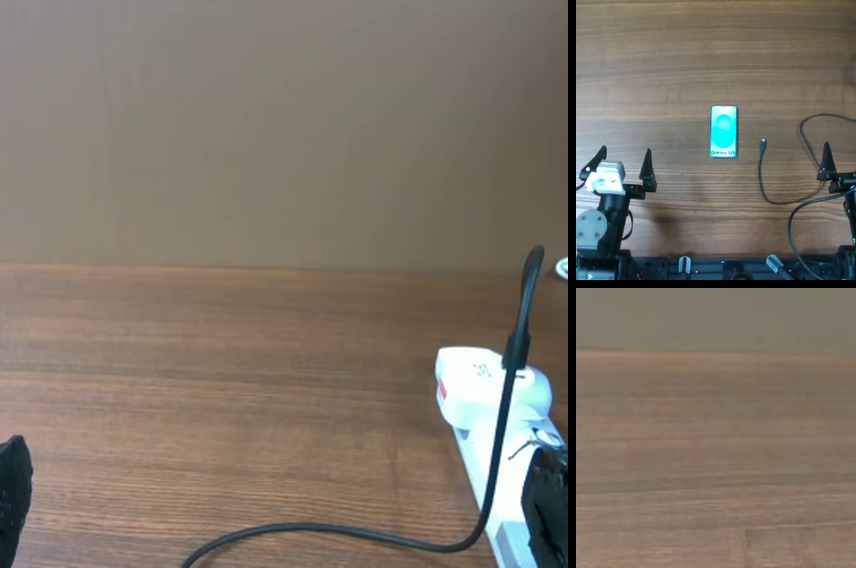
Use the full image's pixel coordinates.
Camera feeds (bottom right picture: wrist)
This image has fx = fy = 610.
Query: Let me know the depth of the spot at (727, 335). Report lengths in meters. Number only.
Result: 0.633
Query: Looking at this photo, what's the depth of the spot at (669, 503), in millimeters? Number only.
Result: 411
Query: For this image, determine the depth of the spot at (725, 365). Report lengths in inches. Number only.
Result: 23.9
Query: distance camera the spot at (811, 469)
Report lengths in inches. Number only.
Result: 18.0
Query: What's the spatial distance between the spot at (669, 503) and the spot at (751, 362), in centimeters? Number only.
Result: 25.0
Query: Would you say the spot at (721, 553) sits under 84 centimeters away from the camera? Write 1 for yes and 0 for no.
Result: 1
